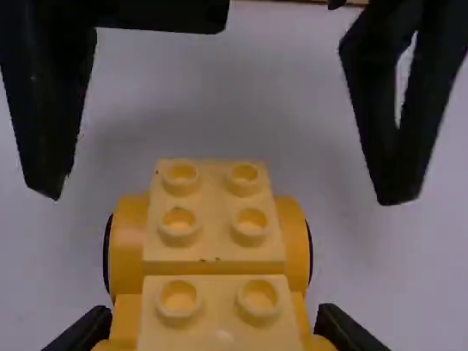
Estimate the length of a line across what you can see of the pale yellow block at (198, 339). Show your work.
Actual size ≈ 3.4 cm
Endpoints: (138, 339), (300, 339)
Apparent size = 300 - 138 = 162 px
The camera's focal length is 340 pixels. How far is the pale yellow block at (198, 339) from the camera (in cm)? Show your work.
Distance = focal length · actual size / apparent size = 340 · 3.4 / 162 = 7.1 cm
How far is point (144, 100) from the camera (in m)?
0.202
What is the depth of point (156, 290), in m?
0.076
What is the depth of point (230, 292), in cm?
7.7
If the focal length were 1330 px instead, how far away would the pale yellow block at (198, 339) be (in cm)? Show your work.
Distance = focal length · actual size / apparent size = 1330 · 3.4 / 162 = 27.9 cm
